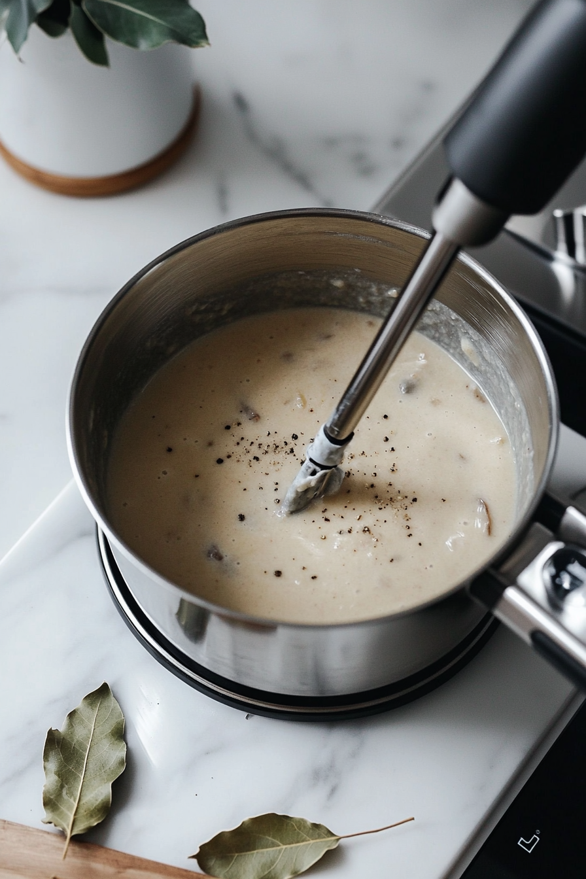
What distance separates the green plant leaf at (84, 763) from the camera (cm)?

60.8

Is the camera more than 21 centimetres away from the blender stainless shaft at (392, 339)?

yes

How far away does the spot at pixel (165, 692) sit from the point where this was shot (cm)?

62.9

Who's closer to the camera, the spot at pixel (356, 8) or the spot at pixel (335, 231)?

spot at pixel (335, 231)

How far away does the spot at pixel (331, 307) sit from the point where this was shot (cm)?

73.6

